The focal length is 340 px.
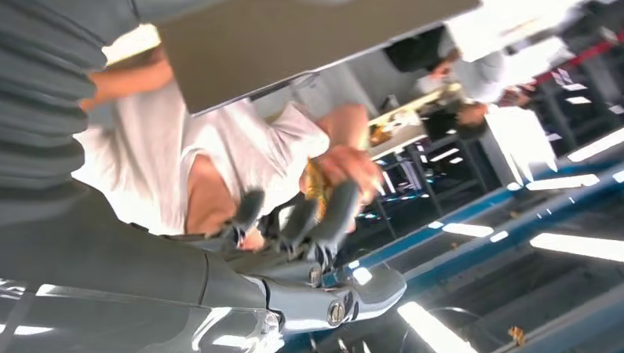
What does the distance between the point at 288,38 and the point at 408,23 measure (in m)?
0.136

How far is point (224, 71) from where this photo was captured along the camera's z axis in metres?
0.351

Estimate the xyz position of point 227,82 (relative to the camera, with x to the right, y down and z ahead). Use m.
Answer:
(-0.086, -0.096, 0.347)

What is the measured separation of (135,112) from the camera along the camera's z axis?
0.619 m

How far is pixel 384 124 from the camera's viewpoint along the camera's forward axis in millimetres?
2772

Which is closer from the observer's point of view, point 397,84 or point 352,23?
point 352,23

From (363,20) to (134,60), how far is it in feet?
1.500

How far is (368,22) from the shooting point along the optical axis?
379mm

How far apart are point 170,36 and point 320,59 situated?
0.162 metres

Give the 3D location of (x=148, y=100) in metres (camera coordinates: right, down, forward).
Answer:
(-0.304, -0.141, 0.630)

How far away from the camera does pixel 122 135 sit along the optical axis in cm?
60.4

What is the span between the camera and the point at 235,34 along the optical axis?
366mm

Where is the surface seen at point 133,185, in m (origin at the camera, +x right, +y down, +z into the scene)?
(-0.311, 0.016, 0.589)

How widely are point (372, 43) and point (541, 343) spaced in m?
2.407

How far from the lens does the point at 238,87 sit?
1.135 feet

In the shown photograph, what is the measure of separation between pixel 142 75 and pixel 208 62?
34.6cm

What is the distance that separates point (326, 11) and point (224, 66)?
132 mm

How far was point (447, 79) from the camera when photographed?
8.405ft

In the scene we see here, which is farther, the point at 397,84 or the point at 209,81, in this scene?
the point at 397,84

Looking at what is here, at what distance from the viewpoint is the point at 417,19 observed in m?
0.382
